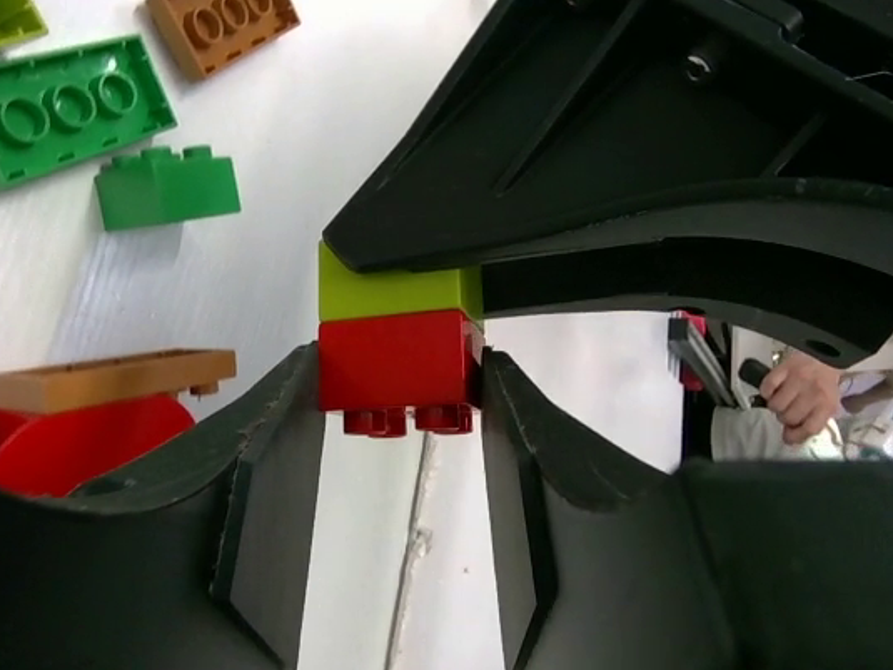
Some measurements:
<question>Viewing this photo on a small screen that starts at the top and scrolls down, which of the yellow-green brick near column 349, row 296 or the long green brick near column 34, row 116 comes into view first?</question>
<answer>the long green brick</answer>
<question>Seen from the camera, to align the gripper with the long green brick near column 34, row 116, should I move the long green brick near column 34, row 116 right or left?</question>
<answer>right</answer>
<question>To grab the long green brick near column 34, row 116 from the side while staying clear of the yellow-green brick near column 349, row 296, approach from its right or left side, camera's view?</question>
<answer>left</answer>
